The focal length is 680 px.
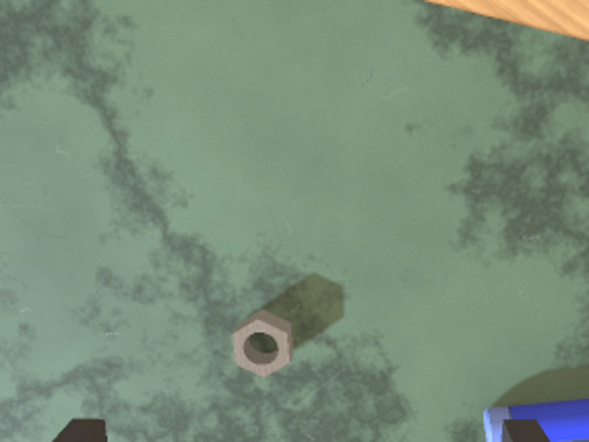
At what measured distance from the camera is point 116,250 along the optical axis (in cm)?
24.3

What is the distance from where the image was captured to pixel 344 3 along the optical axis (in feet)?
0.707

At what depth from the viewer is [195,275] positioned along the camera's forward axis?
24.1 cm

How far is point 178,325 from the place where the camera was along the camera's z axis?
246 millimetres

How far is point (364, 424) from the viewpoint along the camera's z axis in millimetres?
246

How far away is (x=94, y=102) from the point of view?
232 millimetres

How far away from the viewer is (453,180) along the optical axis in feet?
0.731
